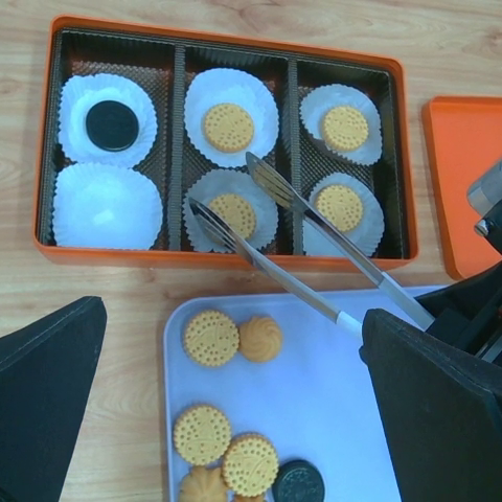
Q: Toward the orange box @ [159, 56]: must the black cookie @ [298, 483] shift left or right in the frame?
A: Left
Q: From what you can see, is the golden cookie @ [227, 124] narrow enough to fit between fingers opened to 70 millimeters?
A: Yes
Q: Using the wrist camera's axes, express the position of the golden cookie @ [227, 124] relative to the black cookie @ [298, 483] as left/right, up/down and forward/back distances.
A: Left: 60 millimeters, then up: 314 millimeters, then forward: 45 millimeters
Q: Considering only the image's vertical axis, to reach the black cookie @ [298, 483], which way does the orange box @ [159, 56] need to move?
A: Down
